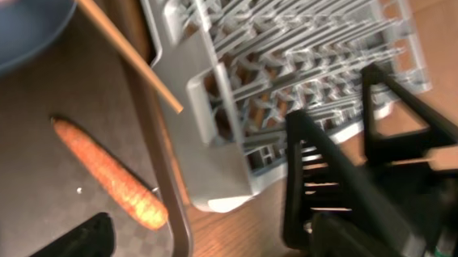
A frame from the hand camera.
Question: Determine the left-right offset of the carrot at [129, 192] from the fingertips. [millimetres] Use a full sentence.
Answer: The lateral move that lines the hand up with the carrot at [129, 192] is 70 millimetres left.

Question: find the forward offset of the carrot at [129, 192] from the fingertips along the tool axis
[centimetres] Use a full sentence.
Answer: The forward offset of the carrot at [129, 192] from the gripper's fingertips along the tool axis is 10.9 centimetres.

